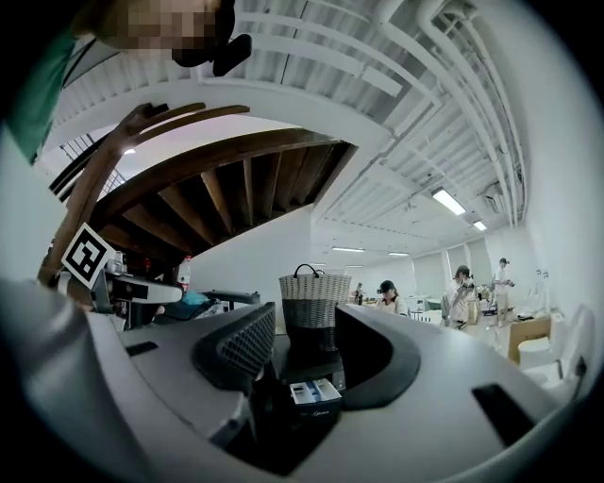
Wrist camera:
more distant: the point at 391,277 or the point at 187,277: the point at 391,277
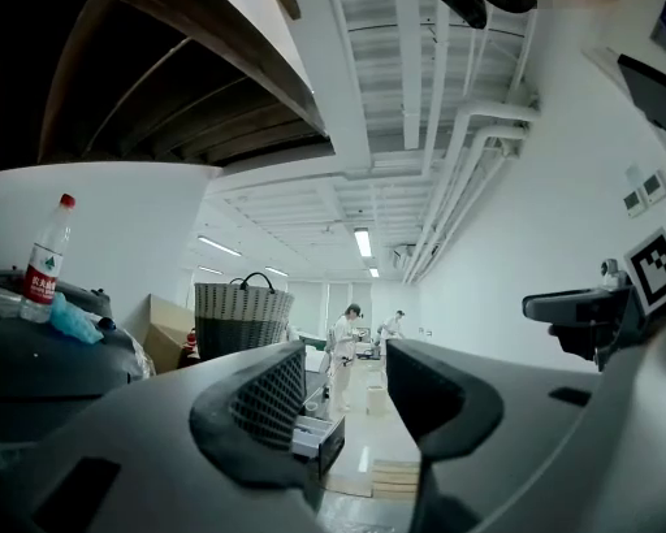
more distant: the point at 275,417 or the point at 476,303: the point at 476,303
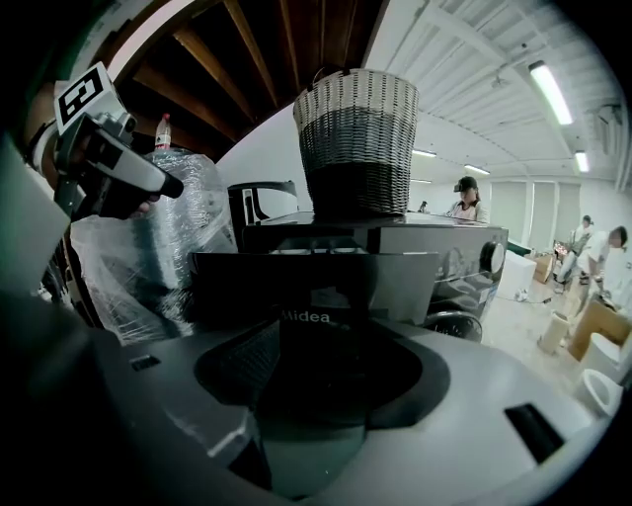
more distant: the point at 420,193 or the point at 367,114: the point at 420,193
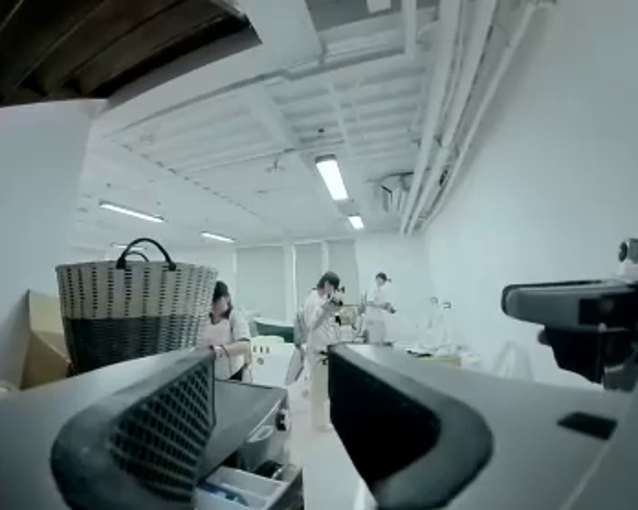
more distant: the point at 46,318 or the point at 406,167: the point at 406,167
